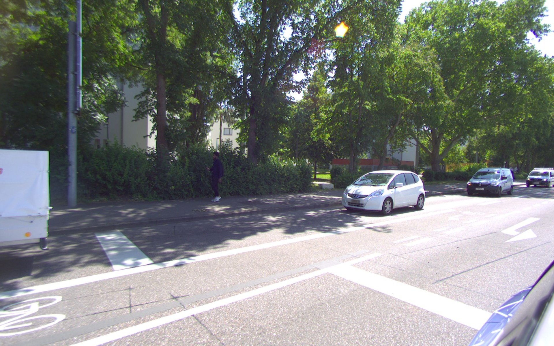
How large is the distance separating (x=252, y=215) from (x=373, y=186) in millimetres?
4341

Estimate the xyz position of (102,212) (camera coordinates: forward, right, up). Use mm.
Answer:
(7924, -4731, -1153)

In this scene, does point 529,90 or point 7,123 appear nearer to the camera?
point 7,123

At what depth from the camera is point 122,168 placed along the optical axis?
10089 mm

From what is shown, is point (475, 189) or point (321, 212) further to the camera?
point (475, 189)

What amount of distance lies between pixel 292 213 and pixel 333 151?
2579 centimetres

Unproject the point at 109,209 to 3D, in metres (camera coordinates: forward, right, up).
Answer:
(8.37, -4.78, -1.13)

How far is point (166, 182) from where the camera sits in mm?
11172

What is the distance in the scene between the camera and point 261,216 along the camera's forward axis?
29.3ft

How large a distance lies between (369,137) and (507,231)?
13.0 meters

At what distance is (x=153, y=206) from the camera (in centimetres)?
919

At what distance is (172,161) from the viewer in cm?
1389

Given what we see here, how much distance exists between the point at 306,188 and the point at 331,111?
701cm

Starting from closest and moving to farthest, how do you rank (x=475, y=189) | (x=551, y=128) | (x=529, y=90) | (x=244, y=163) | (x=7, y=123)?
(x=7, y=123) → (x=244, y=163) → (x=475, y=189) → (x=529, y=90) → (x=551, y=128)

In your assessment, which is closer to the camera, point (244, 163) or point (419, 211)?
point (419, 211)

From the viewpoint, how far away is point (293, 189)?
1492 centimetres

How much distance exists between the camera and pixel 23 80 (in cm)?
852

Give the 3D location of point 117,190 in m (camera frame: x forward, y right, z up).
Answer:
(10.54, -5.72, -0.74)

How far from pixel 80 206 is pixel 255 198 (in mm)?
6102

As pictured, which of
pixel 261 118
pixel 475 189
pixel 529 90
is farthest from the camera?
pixel 529 90

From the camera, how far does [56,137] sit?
9379 millimetres

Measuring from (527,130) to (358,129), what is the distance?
3828 cm

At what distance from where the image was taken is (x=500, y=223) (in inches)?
325
